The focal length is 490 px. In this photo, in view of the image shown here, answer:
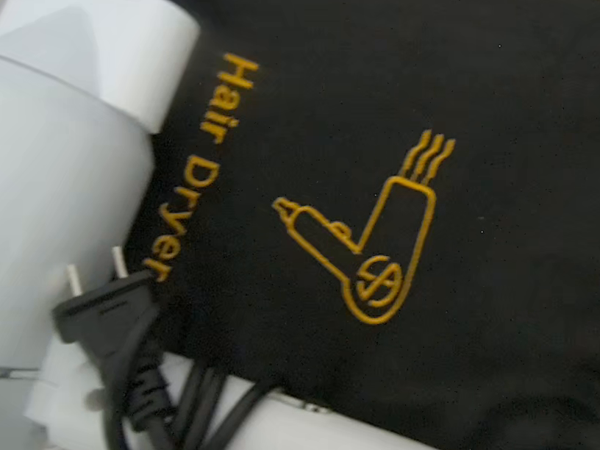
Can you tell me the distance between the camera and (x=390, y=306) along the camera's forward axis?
0.574 feet

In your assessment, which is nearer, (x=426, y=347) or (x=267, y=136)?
(x=426, y=347)

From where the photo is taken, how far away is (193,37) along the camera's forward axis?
0.611 feet

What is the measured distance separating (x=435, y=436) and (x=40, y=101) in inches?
6.12

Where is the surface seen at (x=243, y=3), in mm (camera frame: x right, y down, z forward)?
(-20, -84, 209)

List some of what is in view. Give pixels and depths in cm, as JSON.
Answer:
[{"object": "black pouch", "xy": [441, 111], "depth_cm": 18.1}, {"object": "loose plug", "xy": [104, 303], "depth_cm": 15.9}]

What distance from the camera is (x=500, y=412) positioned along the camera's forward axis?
0.154 m

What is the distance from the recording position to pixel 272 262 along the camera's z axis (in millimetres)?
196

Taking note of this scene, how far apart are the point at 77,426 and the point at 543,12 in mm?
201

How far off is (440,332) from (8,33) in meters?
0.170

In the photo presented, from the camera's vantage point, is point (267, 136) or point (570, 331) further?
point (267, 136)

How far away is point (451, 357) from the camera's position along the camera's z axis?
15.9 centimetres

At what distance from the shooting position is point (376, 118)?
0.190 meters

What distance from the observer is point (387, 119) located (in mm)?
188

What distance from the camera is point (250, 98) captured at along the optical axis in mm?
207

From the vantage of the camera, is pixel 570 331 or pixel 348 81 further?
pixel 348 81

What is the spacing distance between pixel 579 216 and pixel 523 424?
6.7cm

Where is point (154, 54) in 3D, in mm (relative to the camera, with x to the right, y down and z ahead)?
(-46, -53, 179)
